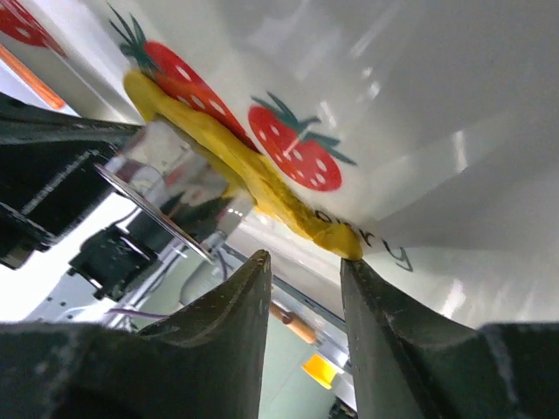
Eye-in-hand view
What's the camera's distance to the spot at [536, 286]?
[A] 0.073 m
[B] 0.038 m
A
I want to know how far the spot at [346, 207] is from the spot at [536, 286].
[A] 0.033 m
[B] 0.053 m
B
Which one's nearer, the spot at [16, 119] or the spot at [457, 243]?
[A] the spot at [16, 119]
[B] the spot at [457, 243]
B
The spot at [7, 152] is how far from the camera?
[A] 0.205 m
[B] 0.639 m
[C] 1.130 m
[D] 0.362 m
A
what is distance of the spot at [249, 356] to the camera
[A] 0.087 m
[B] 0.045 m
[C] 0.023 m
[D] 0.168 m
A
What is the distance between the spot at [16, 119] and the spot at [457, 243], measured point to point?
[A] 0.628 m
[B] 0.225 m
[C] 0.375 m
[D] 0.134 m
B
